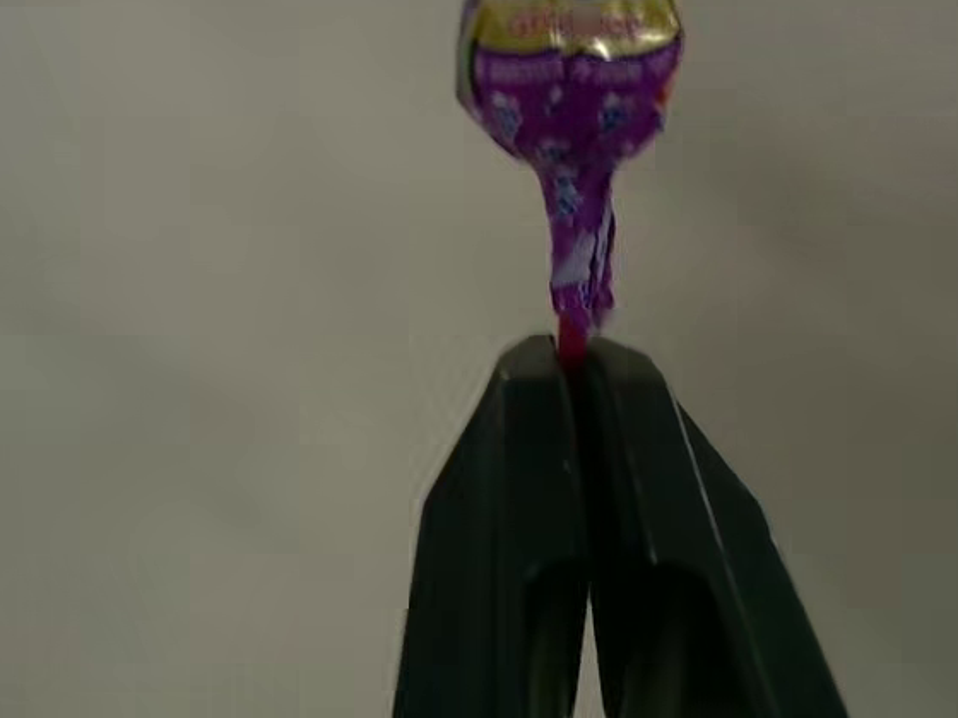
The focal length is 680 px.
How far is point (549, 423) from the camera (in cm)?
7.0
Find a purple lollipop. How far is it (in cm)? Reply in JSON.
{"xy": [572, 45], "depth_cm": 8.3}
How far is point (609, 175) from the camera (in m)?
0.090
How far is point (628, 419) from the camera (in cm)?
7.0
